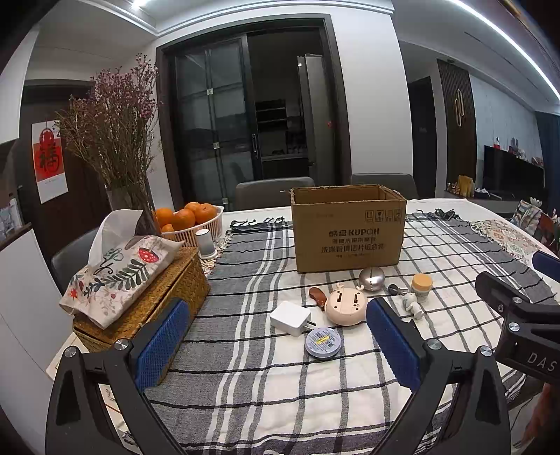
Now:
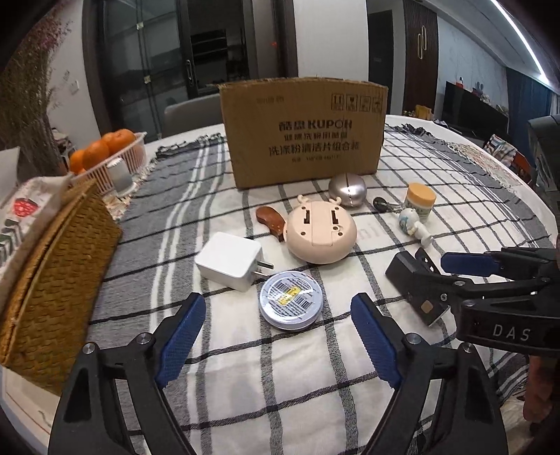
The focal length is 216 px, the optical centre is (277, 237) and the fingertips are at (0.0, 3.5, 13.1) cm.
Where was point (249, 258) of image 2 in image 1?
[302, 318]
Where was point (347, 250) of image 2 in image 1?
[360, 319]
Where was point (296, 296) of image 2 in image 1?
[326, 340]
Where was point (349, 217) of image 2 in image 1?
[365, 299]
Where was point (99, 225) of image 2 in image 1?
[198, 281]
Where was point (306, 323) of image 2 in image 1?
[330, 354]
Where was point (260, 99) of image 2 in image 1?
[318, 214]
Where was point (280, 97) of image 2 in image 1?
[331, 215]
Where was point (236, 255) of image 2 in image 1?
[295, 315]
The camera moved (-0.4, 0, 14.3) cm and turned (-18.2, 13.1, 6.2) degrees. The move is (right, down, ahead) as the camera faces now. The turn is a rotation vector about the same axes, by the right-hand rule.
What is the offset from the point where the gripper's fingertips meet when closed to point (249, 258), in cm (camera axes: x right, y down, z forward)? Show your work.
In image 1: (302, 318)
Lens distortion: too large to triangulate
Depth by eye ≈ 18.4 cm
Right of the camera = (x - centre x) * depth / focal length = (249 - 277) * 18.4 / 216 = -2.4 cm
Down from the camera = (y - centre y) * depth / focal length = (258 - 237) * 18.4 / 216 = 1.8 cm
Offset = (right, down, depth) - fingertips = (-2.4, 1.8, 18.4) - (0.0, 3.5, 13.1) = (-2.4, -1.7, 5.3) cm
Is that point where the fingertips would close? no
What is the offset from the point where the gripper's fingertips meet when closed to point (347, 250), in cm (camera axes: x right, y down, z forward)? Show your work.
In image 1: (360, 319)
Lens distortion: too large to triangulate
Depth by eye ≈ 18.6 cm
Right of the camera ≈ 6.3 cm
Down from the camera ≈ 1.2 cm
Offset = (right, down, depth) - fingertips = (6.3, 1.2, 18.6) - (0.0, 3.5, 13.1) = (6.3, -2.3, 5.5) cm
Is that point where the fingertips would close? no
